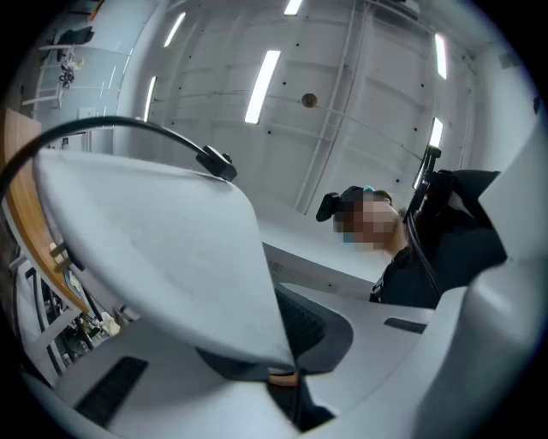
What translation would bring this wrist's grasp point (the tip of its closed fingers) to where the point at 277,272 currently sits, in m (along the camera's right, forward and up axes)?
(0.101, 2.808, -1.190)

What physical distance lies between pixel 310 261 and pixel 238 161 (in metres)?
2.359

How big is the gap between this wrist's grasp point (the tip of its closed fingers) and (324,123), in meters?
2.347

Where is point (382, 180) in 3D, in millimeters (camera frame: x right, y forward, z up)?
(1934, 1840, 694)

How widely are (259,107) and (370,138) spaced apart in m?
1.839

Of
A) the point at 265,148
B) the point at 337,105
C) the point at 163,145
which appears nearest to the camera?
the point at 337,105

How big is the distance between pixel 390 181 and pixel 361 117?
1201 mm

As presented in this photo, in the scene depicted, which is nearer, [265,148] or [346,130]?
[346,130]

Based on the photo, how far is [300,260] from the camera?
54.13 inches

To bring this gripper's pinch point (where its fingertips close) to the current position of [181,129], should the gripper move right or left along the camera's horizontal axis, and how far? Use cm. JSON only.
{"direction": "left", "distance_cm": 237.9}

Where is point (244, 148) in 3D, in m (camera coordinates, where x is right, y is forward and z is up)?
(-0.588, 2.418, 1.450)

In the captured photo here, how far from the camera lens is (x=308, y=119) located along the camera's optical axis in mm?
1819

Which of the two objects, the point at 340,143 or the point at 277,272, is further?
the point at 277,272

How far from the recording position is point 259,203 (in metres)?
2.674

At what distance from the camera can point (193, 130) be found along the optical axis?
2505 mm

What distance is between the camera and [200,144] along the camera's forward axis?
102.64 inches

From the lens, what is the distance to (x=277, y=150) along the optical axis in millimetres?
2245

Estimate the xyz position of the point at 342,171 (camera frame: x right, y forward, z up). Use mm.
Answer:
(1171, 1975, 812)

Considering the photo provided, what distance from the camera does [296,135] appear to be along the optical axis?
6.630 feet

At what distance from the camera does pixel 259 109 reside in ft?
4.386

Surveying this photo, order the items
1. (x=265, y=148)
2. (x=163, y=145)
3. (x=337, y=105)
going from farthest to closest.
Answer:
(x=163, y=145), (x=265, y=148), (x=337, y=105)

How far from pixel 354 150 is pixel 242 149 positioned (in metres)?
2.103

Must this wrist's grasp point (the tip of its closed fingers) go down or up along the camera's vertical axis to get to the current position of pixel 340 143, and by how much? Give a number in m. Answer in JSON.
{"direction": "up", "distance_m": 1.230}

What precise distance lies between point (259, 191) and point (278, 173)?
560 mm

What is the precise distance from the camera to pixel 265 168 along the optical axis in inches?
96.74

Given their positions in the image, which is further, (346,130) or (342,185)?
(342,185)

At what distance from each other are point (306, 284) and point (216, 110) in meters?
4.518
